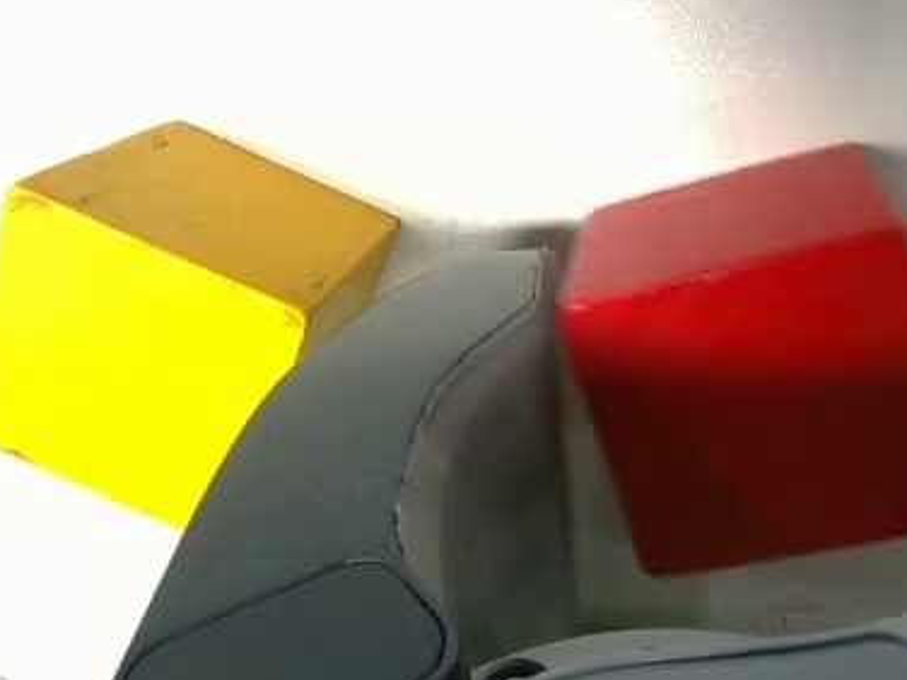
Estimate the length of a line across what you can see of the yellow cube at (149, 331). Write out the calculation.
Actual size ≈ 5.4 cm
Endpoints: (81, 485), (233, 146)
Size in the image = √((233 − 81)² + (485 − 146)²) = 372 px
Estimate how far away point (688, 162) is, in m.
0.139
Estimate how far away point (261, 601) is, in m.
0.073
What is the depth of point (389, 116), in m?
0.143
